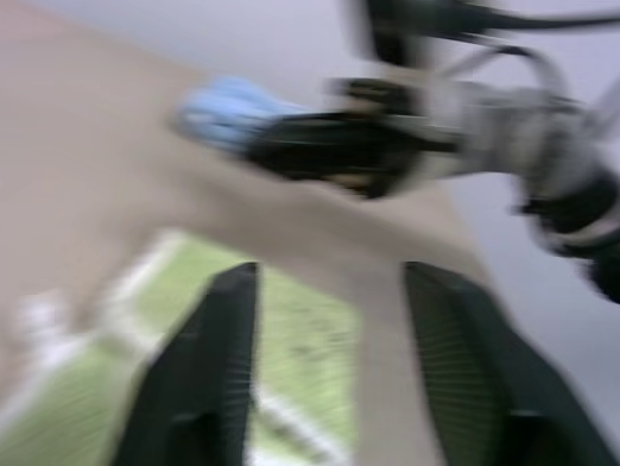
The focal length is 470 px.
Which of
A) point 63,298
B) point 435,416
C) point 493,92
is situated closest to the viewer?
point 435,416

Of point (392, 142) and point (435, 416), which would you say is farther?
point (392, 142)

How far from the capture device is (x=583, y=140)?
30.2 cm

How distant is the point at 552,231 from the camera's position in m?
0.34

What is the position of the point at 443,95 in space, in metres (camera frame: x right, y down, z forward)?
(0.071, -0.073, 0.256)

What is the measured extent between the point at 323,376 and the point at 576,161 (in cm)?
20.8

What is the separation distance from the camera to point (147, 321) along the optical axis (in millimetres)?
220

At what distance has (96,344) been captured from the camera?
0.20 m

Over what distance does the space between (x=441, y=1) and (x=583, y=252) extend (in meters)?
0.21

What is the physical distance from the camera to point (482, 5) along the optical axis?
23.7 centimetres

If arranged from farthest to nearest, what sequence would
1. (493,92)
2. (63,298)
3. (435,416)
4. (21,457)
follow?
(493,92)
(63,298)
(21,457)
(435,416)

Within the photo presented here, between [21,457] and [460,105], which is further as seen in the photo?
[460,105]

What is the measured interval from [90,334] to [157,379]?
6.17 inches

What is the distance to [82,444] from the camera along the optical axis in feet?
0.51

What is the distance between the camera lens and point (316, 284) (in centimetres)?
31.4

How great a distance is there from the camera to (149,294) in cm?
23.8

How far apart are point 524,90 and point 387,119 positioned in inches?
4.90

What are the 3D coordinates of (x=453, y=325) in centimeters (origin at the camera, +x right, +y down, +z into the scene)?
(2.3, 1.5, 7.8)

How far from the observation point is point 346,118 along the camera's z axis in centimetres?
25.4

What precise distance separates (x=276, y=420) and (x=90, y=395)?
78mm

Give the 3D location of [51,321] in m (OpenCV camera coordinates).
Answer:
(-0.116, 0.040, 0.203)

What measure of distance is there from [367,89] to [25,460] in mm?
219
